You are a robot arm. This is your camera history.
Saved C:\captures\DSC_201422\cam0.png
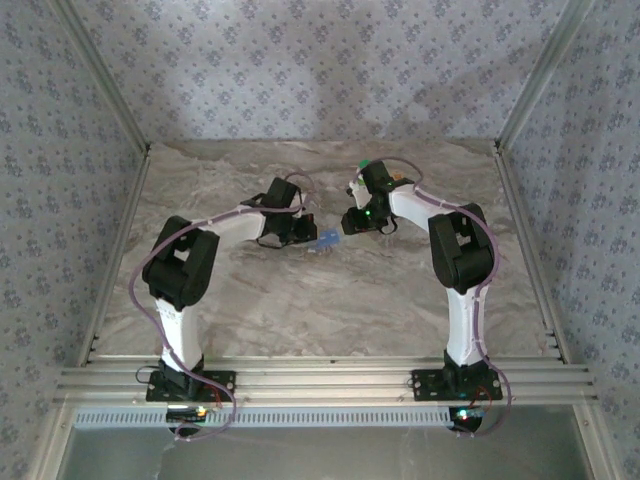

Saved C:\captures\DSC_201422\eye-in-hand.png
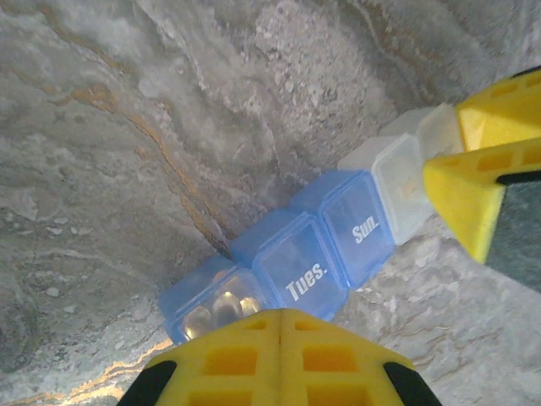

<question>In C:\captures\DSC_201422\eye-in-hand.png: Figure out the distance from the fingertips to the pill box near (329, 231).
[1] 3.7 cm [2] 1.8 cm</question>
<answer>[1]</answer>
